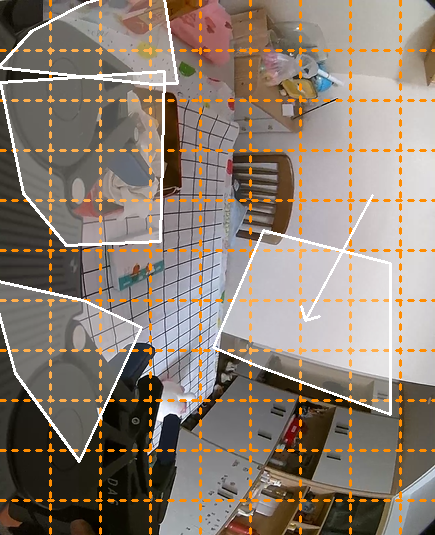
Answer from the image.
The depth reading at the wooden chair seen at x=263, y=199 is 1247 mm.
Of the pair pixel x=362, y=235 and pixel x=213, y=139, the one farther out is pixel x=362, y=235.
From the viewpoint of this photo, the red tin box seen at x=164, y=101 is 364 mm away.
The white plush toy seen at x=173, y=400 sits 517 mm from the camera.
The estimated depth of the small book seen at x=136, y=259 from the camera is 420 mm.
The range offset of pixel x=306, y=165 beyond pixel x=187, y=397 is 609 mm.
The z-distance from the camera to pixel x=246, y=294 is 1536 mm.
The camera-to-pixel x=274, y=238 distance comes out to 1157 mm.
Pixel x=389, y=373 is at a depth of 1137 mm.
